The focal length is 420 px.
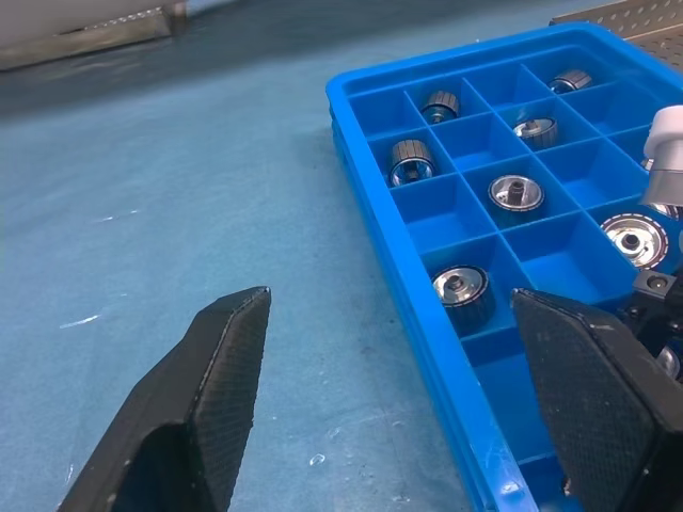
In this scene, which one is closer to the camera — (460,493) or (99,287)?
(460,493)

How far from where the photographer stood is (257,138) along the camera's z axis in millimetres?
405

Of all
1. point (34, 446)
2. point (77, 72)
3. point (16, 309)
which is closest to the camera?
point (34, 446)

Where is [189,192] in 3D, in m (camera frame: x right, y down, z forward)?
(-0.132, -0.061, 0.366)

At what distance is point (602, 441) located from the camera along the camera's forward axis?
6.9 cm

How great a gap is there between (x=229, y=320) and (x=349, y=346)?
0.17 metres

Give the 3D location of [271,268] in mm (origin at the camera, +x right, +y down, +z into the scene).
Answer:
(-48, 5, 295)

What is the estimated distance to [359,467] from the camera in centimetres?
20.5

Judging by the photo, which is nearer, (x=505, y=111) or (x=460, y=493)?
(x=460, y=493)

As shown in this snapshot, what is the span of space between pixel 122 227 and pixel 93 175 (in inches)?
3.98

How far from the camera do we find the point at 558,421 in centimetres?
8.2

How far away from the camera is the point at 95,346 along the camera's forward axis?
0.28 metres

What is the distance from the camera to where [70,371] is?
10.43 inches

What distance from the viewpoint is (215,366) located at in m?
0.07

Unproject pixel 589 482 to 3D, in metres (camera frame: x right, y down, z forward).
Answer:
(0.044, 0.039, 0.072)

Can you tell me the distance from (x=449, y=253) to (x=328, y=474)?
134 millimetres

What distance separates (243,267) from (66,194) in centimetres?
22.4

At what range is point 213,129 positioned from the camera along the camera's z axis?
0.43 metres

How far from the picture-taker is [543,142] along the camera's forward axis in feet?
0.99

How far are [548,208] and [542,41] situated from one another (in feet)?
0.56

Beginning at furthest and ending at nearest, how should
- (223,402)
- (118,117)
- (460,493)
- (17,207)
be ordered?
(118,117), (17,207), (460,493), (223,402)

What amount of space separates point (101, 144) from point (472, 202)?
1.297ft

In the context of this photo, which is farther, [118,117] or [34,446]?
[118,117]
